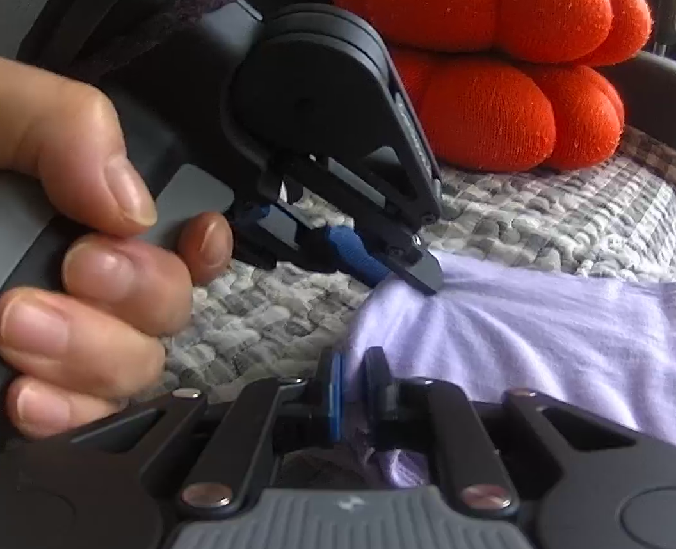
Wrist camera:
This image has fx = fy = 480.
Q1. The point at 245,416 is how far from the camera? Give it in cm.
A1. Roughly 8.3 centimetres

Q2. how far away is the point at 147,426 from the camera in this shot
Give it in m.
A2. Roughly 0.082 metres

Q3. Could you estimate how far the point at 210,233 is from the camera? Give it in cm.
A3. Roughly 12.4 centimetres

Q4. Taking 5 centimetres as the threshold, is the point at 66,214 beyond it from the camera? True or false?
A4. True

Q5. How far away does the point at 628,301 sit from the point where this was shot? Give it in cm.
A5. Roughly 20.2 centimetres

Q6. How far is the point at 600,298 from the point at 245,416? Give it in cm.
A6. Roughly 18.7 centimetres

